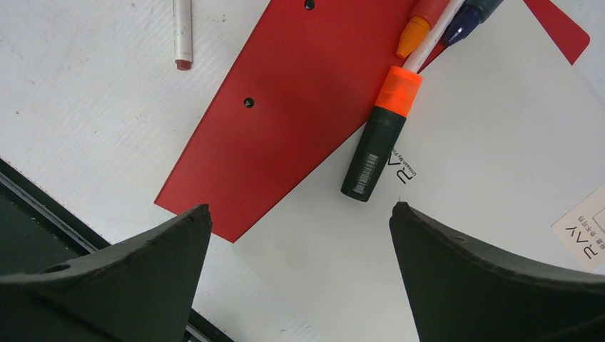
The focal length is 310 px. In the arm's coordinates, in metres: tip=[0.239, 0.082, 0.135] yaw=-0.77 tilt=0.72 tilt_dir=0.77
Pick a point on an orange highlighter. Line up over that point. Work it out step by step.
Orange highlighter: at (402, 82)
Spot straight below the gripper: (298, 175)
Gap right in the picture ≈ 0.077 m
Gap up in the picture ≈ 0.072 m
Picture right, in the arm's axes = (cos(yaw), sin(yaw)) = (cos(-0.77), sin(-0.77)) = (0.718, -0.696)
Picture up, in the arm's axes = (-sin(yaw), cos(yaw)) = (0.696, 0.718)
Move = gap right * picture right + gap up * picture up = 0.077 * (0.718, -0.696) + 0.072 * (0.696, 0.718) = (0.105, -0.002) m
Goal = tip + move = (0.239, 0.082) + (0.105, -0.002) = (0.344, 0.080) m
Length of the move = sqrt(0.105^2 + (-0.002)^2) = 0.105 m
Lined up to begin with (within 0.02 m)? 0.105 >= 0.02, so no
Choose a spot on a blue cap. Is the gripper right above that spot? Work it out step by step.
Blue cap: at (467, 19)
Spot straight below the gripper: (298, 175)
Gap right in the picture ≈ 0.126 m
Gap up in the picture ≈ 0.118 m
Picture right, in the arm's axes = (cos(yaw), sin(yaw)) = (cos(-0.77), sin(-0.77)) = (0.718, -0.696)
Picture up, in the arm's axes = (-sin(yaw), cos(yaw)) = (0.696, 0.718)
Move = gap right * picture right + gap up * picture up = 0.126 * (0.718, -0.696) + 0.118 * (0.696, 0.718) = (0.173, -0.003) m
Goal = tip + move = (0.239, 0.082) + (0.173, -0.003) = (0.412, 0.079) m
Length of the move = sqrt(0.173^2 + (-0.003)^2) = 0.173 m
Lined up (within 0.02 m)? 0.173 >= 0.02, so no
